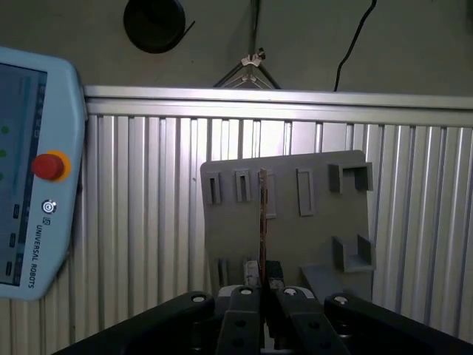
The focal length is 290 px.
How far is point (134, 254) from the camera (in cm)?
37.9
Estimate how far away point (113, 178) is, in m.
0.373
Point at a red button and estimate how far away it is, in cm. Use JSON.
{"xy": [48, 166], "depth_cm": 32.0}
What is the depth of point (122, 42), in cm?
114.2
